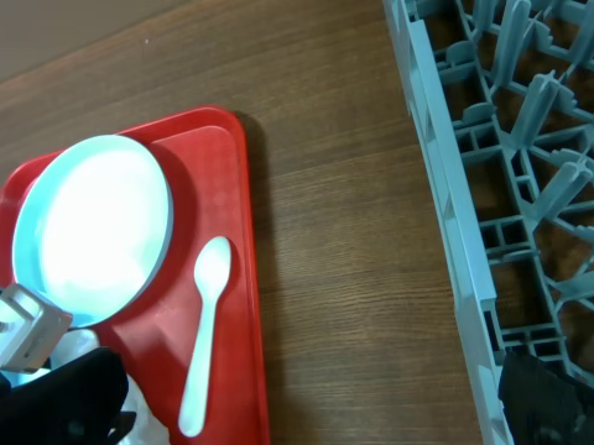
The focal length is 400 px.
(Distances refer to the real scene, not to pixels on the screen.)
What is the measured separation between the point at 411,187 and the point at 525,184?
3.06 inches

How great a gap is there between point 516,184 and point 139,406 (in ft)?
1.05

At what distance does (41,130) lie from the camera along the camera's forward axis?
0.47 m

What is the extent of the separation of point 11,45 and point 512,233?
553mm

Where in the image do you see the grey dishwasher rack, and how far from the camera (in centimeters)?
(562, 148), 24.9 centimeters

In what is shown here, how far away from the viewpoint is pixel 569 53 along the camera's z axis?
0.27 meters

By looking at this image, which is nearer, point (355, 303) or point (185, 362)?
point (355, 303)

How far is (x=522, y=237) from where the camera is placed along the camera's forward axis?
26.4cm

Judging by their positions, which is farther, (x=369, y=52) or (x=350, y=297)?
(x=369, y=52)

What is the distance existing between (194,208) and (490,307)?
263 millimetres

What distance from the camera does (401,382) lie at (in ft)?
0.90

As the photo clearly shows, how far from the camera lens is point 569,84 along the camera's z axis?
10.87 inches

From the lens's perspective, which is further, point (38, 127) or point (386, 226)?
point (38, 127)

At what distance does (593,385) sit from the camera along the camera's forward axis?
218 mm

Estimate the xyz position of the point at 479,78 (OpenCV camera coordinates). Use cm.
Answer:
(13.7, -10.8, 29.4)

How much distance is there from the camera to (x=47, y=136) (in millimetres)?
461

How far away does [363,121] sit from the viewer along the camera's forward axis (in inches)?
13.08

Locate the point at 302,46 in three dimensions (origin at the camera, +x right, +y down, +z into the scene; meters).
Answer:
(0.005, -0.164, 0.372)
